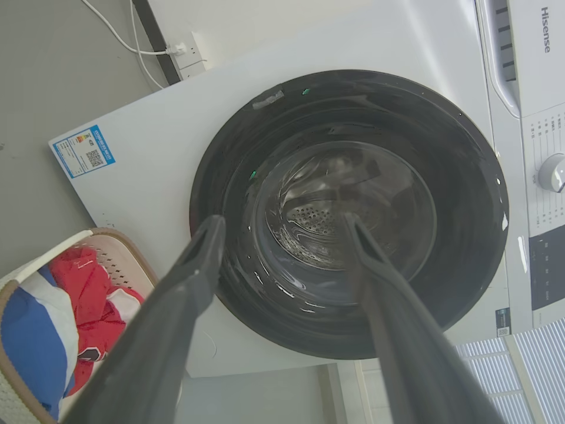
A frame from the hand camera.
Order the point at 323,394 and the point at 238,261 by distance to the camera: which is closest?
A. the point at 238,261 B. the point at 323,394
A.
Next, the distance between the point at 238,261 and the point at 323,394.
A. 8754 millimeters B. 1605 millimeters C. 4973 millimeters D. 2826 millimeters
B.
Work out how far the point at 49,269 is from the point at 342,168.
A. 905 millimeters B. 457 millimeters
B.
